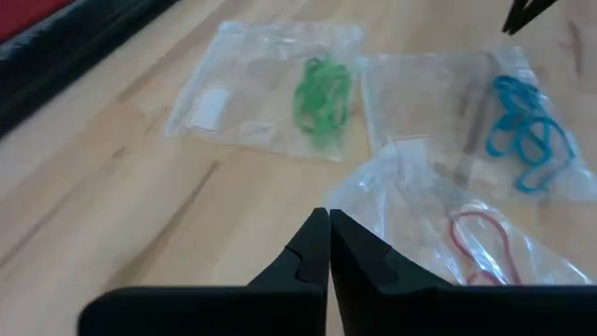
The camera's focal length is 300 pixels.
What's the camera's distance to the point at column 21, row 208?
about 8.6 inches

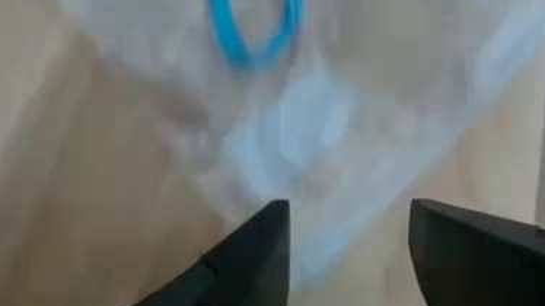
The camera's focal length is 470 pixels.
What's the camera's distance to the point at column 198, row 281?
about 2.6 inches

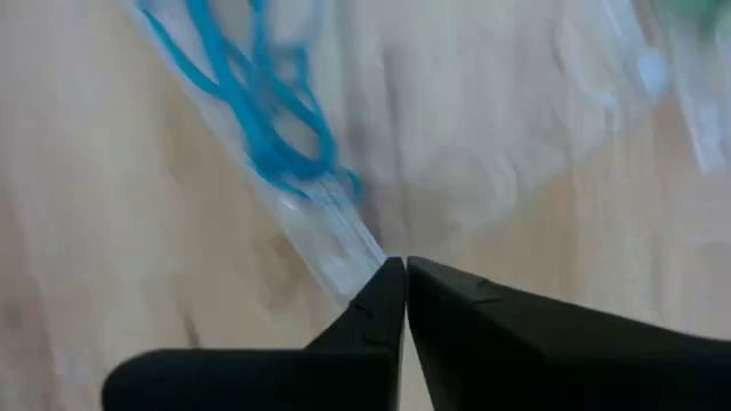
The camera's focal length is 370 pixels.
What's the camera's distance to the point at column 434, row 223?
about 5.8 inches

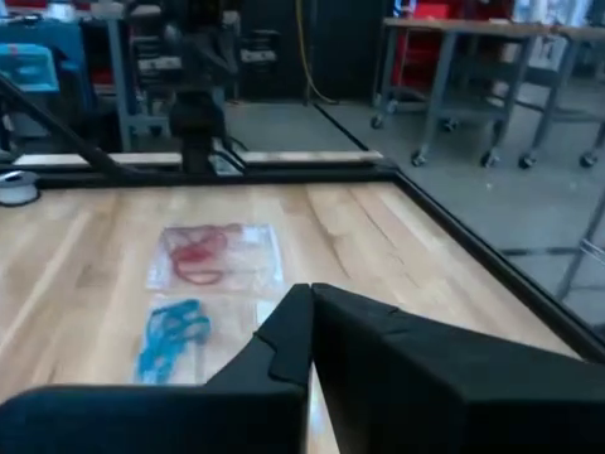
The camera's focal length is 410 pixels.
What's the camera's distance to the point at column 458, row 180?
about 117.1 inches

